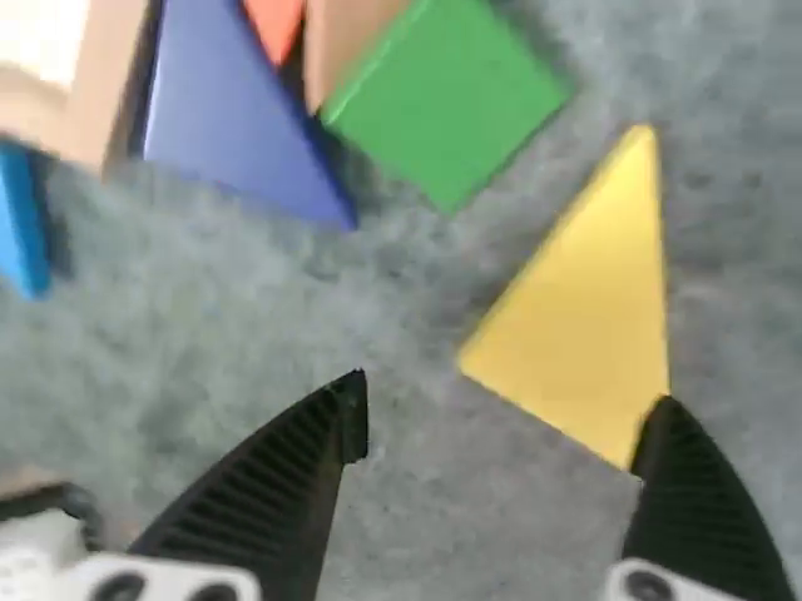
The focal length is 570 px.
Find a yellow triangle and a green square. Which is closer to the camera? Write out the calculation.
Yellow triangle: pixel (569, 344), depth ≈ 13.5 cm
Green square: pixel (446, 97), depth ≈ 10.8 cm
Depths: 10.8 < 13.5
Answer: green square
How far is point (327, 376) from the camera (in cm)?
15.1
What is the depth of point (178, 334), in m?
0.147
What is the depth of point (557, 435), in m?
0.157
